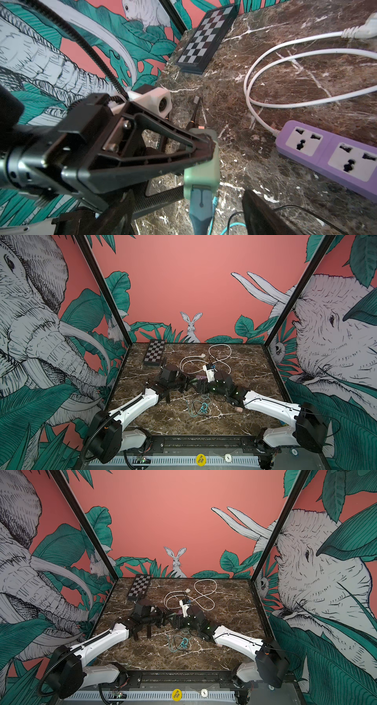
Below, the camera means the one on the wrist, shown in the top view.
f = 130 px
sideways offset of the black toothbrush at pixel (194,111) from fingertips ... right 21 millimeters
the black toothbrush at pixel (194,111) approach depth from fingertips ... 283 millimeters
